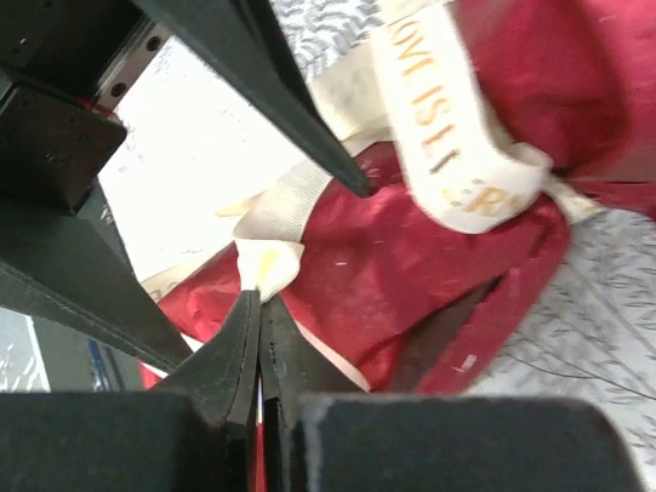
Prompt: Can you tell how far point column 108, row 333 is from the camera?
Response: Estimated at 5.8 in.

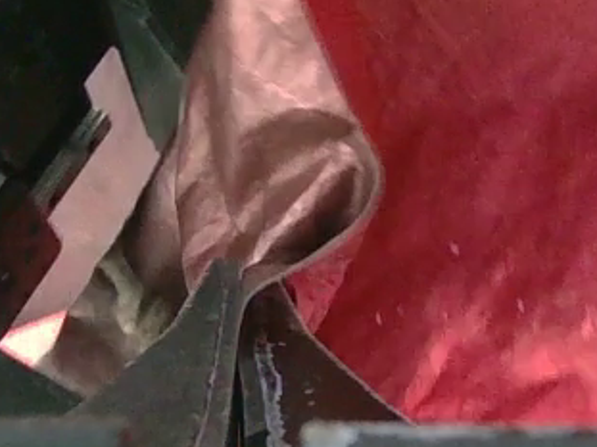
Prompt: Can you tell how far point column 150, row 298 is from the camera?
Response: Estimated at 8.2 in.

